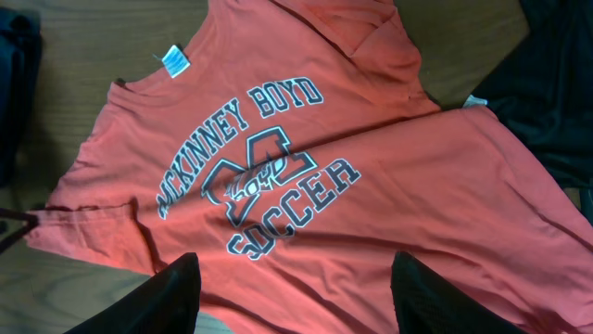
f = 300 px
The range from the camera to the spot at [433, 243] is 38.2cm.
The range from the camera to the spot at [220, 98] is 42.2cm.
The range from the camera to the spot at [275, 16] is 41.2cm.
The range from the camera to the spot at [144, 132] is 43.7cm.
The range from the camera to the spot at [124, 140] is 44.1cm.
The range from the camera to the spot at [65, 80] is 45.7cm.
